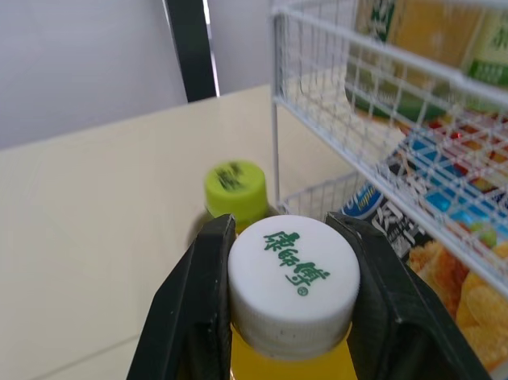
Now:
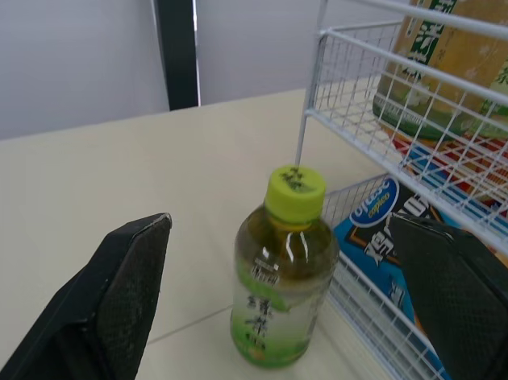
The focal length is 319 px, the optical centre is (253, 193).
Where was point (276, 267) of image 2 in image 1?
hidden
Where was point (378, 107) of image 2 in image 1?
[348, 89]
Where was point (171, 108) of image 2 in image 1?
[189, 100]
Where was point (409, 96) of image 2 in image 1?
[374, 75]
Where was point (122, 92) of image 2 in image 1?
[141, 91]
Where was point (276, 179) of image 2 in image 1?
[210, 178]
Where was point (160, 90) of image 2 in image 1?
[177, 85]
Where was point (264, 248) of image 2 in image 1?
hidden
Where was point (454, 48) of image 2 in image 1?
[411, 12]
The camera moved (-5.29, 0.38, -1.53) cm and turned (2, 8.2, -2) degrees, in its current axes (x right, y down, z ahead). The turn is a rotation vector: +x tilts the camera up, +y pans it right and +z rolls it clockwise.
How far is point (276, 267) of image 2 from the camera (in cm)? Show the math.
Match in image 1: hidden, so can't triangulate
Depth by eye ≈ 17.1 cm
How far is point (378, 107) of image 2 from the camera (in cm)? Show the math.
Match in image 1: (348, 89)
Lens distortion: small
Corrected for the turn = (348, 89) rotated by (-2, -8.2, 2) degrees = (302, 107)
Disparity in x = 302 - 378 = -76 px
Pixels from centre = 302 - 253 = 49 px
Depth = (focal length × move right - pixels from centre × move ahead) / disparity = (319 × (-5.29) - 49 × (-1.53)) / (-76) = (-1687.51 - (-74.97)) / (-76) = -1612.54 / (-76) = 21.2 cm
